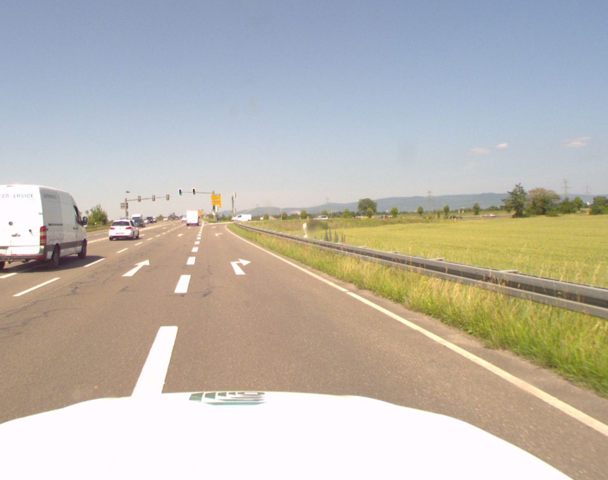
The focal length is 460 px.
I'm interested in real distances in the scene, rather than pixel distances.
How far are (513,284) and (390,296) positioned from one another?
8.36 ft

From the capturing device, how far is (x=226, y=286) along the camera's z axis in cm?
1022

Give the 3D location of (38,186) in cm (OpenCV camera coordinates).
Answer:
(-788, -154, 1250)

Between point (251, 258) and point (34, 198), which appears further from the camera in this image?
point (251, 258)

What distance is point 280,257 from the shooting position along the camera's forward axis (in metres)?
17.8

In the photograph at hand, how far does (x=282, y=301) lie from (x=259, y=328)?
2164 millimetres

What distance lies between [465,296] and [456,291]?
808 millimetres

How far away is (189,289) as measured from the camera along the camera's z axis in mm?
9786

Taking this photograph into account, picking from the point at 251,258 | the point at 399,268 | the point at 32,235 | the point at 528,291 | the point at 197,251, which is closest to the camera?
the point at 528,291

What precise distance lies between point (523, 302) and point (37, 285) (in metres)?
9.61

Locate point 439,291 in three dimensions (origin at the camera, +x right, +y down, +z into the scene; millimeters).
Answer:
(2010, 769, 7811)

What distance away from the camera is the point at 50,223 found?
13.1 metres

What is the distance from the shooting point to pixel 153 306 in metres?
7.93

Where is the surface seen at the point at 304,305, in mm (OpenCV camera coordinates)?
(-72, 1115, 8239)

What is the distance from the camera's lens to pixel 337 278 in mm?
11944

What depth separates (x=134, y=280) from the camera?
11.3 meters

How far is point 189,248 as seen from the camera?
76.7 ft

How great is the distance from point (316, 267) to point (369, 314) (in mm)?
6437

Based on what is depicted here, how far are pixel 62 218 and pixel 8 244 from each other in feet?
9.47

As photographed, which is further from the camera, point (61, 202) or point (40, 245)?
point (61, 202)

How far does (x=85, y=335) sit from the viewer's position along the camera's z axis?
5.90m

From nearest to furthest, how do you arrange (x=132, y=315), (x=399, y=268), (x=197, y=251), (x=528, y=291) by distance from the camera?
(x=528, y=291)
(x=132, y=315)
(x=399, y=268)
(x=197, y=251)

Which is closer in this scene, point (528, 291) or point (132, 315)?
point (528, 291)
